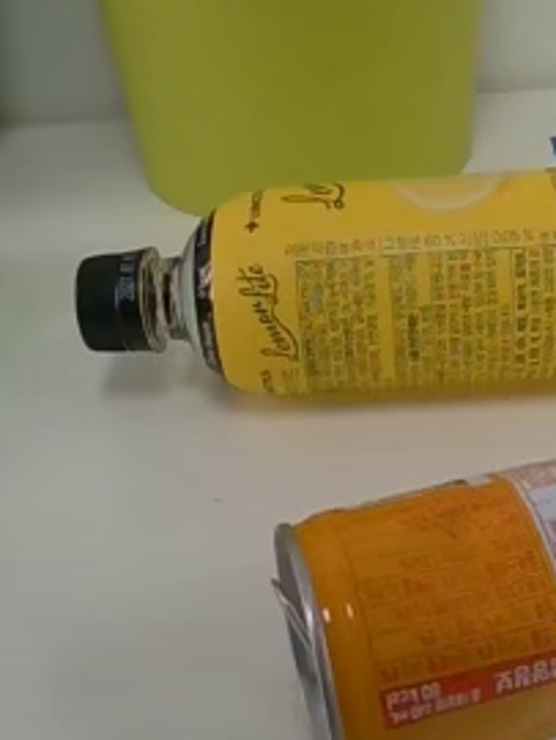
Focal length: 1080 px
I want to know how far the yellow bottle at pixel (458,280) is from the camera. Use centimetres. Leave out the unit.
29.8

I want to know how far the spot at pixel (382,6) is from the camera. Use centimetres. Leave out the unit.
42.5

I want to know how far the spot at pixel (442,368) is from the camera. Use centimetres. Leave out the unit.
31.2

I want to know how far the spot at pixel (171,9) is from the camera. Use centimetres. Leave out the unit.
42.8

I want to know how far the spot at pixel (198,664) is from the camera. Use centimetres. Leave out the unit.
24.9

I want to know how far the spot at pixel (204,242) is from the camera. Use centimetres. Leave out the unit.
31.4

